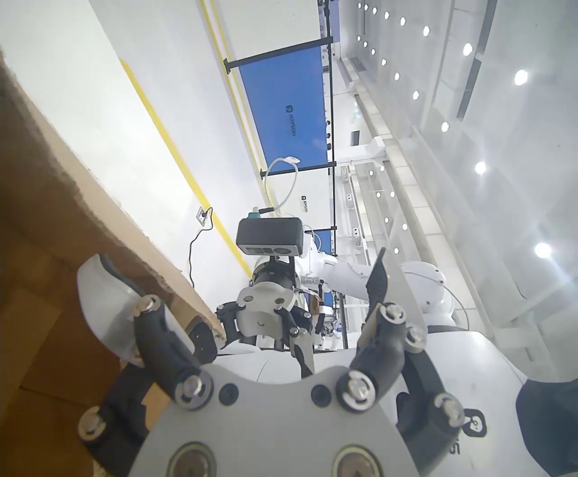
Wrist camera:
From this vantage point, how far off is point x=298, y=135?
Approximately 2.85 m
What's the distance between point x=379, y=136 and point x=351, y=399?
Approximately 7.26 m
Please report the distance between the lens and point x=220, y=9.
Approximately 1.89 m
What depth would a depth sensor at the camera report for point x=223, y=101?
Approximately 2.33 m
